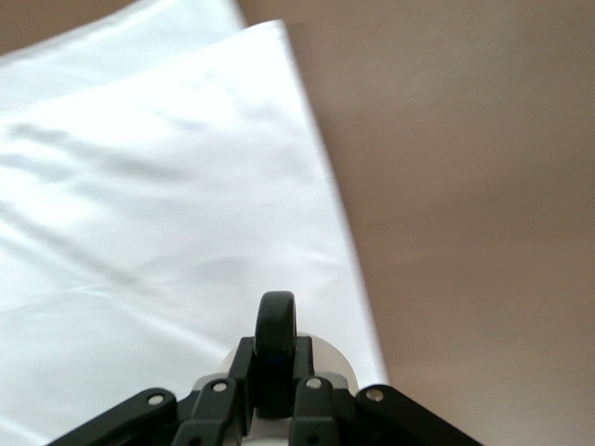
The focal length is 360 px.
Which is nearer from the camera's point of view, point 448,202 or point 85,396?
point 448,202

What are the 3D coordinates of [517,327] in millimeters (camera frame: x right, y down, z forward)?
(176, 83, 288)

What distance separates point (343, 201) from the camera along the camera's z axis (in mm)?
271

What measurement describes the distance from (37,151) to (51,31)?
90mm

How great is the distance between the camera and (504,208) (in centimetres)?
26.0

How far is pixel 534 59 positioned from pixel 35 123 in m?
0.357

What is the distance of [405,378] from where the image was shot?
1.035ft

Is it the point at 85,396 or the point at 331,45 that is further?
the point at 85,396

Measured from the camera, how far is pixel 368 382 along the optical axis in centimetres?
31.1

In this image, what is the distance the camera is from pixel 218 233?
0.287 meters

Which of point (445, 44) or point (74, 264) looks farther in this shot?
point (74, 264)

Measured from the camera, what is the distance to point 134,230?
0.294 metres

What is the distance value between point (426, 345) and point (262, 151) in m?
0.209

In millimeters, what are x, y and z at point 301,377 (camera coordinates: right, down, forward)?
(1, 53, 124)

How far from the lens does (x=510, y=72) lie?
9.17 inches

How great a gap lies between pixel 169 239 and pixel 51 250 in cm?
11.0

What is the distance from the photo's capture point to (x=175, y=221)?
28.8cm

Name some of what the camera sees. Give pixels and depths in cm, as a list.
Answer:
- handle [275, 348]: 13.2 cm
- cloth [139, 203]: 28.6 cm
